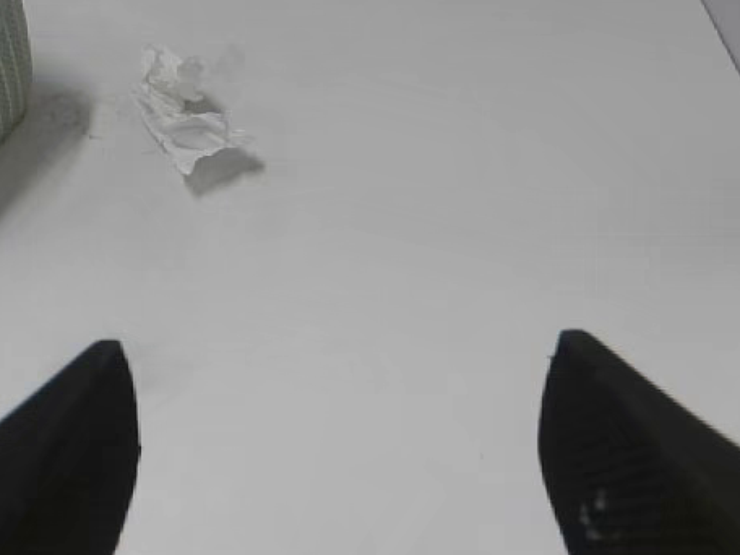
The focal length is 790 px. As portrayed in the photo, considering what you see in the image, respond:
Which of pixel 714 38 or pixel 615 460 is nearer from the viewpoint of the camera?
pixel 615 460

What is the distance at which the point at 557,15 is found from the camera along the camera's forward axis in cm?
55.3

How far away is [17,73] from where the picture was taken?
0.437 m

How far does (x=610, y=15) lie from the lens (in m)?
0.555

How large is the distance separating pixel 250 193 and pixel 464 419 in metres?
0.175

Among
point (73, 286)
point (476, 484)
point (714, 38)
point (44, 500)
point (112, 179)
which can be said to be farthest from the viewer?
point (714, 38)

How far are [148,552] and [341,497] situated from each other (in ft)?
0.270

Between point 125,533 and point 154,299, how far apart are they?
116 mm

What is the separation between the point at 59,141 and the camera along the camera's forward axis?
0.465m

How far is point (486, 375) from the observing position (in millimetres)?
387

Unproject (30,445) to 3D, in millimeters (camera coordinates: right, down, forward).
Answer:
(-37, 18, 88)

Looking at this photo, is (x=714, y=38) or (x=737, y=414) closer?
(x=737, y=414)

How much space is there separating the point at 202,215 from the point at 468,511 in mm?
210

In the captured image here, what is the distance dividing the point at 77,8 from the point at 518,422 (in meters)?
0.402

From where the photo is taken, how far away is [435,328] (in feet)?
1.316

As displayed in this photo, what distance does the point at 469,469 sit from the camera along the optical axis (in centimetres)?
36.0

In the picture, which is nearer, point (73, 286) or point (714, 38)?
point (73, 286)

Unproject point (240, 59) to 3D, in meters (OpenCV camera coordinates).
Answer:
(-0.085, -0.143, 0.514)

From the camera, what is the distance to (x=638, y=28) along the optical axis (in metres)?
0.548

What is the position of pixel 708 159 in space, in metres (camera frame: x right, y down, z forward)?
(0.201, -0.070, 0.478)

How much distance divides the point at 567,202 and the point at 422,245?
0.090m

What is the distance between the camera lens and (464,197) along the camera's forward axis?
0.452 m

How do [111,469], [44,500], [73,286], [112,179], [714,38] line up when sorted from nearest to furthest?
[44,500], [111,469], [73,286], [112,179], [714,38]
